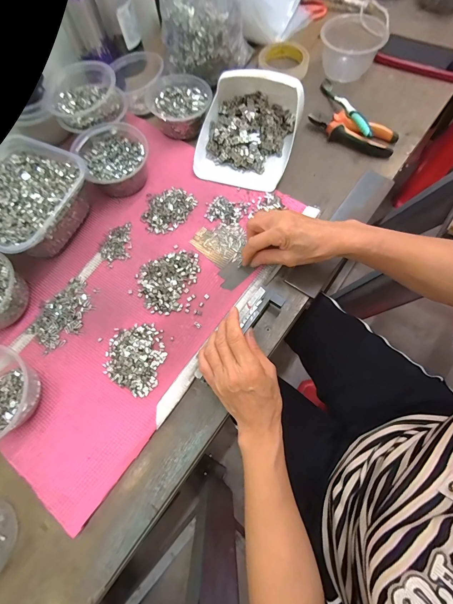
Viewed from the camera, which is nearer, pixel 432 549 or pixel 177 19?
pixel 432 549

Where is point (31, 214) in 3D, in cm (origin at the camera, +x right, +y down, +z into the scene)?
(-27.4, -12.2, 40.2)

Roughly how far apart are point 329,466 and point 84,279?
50.3cm

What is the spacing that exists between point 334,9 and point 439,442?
0.87 metres

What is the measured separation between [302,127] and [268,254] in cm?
30.1

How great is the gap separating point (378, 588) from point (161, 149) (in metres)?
0.61

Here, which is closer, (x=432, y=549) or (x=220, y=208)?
(x=432, y=549)

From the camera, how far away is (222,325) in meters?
0.35

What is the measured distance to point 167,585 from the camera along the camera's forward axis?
81.6 centimetres

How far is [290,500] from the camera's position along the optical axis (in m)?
0.32

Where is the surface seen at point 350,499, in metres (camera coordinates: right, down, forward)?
(0.165, 0.262, 0.380)

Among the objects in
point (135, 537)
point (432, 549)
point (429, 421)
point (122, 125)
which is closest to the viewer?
point (432, 549)

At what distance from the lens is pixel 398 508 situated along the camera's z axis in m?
0.26

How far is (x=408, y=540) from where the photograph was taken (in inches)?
9.07

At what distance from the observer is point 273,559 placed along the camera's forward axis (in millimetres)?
284

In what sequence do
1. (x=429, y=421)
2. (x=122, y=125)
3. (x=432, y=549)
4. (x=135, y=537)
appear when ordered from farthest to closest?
(x=122, y=125), (x=429, y=421), (x=135, y=537), (x=432, y=549)

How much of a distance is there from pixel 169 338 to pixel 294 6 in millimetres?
731

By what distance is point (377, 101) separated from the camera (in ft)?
1.74

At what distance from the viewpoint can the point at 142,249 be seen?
44.3cm

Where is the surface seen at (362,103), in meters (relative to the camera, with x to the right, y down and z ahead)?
(0.253, -0.369, 0.533)

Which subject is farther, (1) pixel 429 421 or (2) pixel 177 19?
(2) pixel 177 19

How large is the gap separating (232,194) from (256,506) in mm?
430

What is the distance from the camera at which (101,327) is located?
40.4cm
